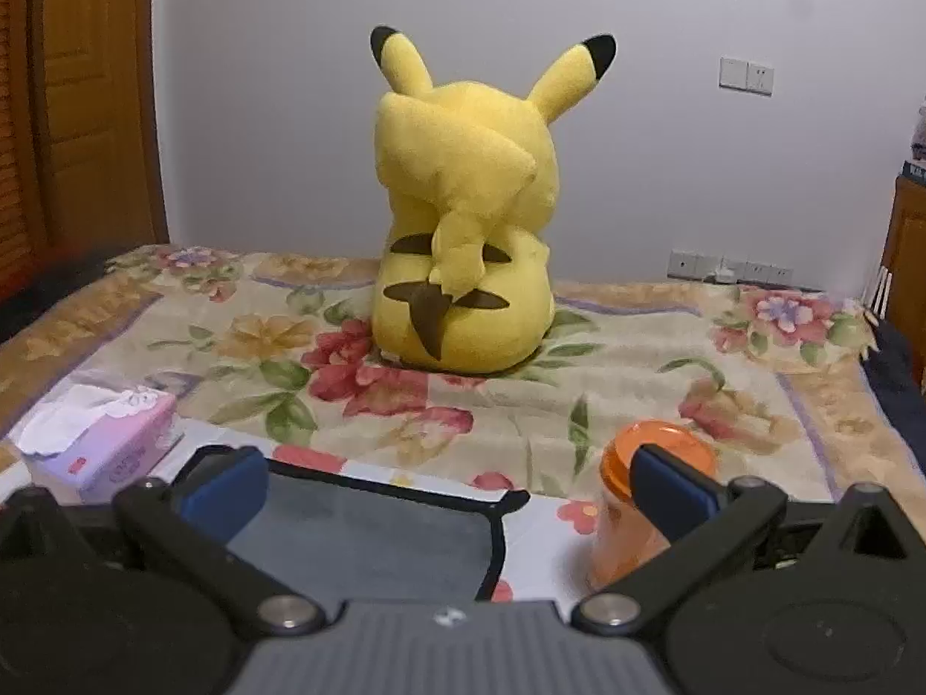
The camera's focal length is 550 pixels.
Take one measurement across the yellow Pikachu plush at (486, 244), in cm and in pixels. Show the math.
Physical size ≈ 36.5 cm
Edge pixels: (482, 373), (491, 87)
Size in the image = √((491 − 482)² + (373 − 87)²) = 286 px
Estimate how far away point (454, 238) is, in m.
0.618
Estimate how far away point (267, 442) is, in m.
0.540
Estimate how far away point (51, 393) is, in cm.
58.7
